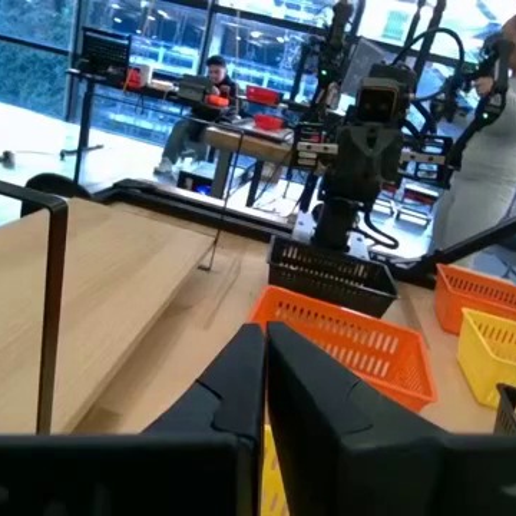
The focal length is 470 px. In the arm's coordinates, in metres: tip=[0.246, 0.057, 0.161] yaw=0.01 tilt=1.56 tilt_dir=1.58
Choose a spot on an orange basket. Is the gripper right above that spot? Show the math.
Orange basket: pixel (379, 349)
Going straight down, the gripper lands: below the image
Offset right in the image ≈ 0.171 m
Offset up in the image ≈ 0.278 m
Image right, in the arm's axes = (cos(yaw), sin(yaw)) = (cos(0.01), sin(0.01)) = (1.000, 0.010)
Image up, in the arm's axes = (-sin(yaw), cos(yaw)) = (-0.010, 1.000)
Move = offset right × image right + offset up × image up = 0.171 × (1.000, 0.010) + 0.278 × (-0.010, 1.000) = (0.168, 0.280) m
Goal = tip + move = (0.246, 0.057) + (0.168, 0.280) = (0.414, 0.337) m
Distance to move = √(0.168² + 0.280²) = 0.327 m
Lined up (within 0.02 m)? 0.327 ≥ 0.02, so no
